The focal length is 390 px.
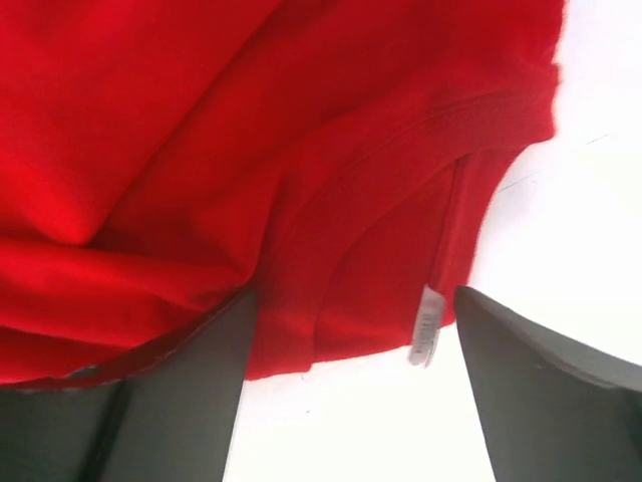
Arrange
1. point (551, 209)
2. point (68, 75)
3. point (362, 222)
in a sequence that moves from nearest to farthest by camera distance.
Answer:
1. point (68, 75)
2. point (362, 222)
3. point (551, 209)

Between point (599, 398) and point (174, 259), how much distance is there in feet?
0.391

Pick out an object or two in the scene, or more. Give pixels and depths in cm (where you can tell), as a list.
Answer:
- collar [401, 151]: 13.0 cm
- white label [426, 325]

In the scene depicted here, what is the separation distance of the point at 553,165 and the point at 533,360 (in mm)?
115

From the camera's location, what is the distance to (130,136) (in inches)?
4.50

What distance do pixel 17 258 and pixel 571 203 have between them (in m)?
0.215

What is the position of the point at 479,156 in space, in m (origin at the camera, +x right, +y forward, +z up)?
(0.054, 0.134, 0.031)

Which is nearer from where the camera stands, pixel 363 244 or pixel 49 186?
pixel 49 186

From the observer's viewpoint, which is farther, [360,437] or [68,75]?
[360,437]

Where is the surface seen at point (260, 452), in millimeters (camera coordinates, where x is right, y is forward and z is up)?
(-32, 200, -106)

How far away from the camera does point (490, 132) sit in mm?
130

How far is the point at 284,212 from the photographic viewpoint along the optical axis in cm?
13.1

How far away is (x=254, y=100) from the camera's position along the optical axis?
0.393 feet

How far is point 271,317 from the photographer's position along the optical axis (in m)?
0.146

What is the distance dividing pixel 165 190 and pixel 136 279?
1.18 inches

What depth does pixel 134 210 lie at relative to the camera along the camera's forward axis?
127 millimetres

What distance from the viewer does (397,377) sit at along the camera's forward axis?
0.645 ft

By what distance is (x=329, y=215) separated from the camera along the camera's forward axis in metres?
0.134
